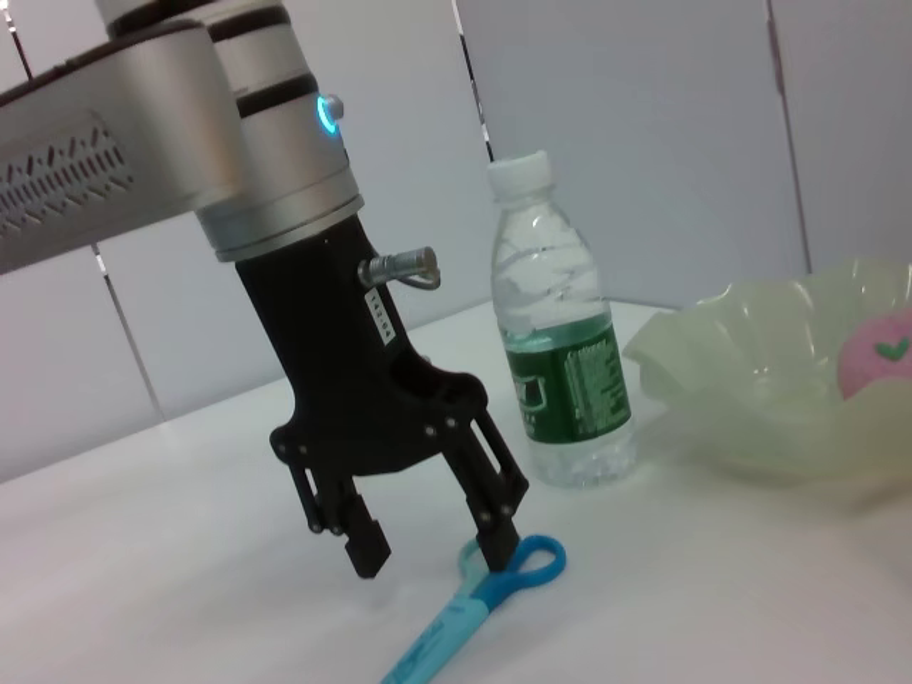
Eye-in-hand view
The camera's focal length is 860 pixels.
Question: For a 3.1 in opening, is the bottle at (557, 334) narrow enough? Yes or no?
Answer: yes

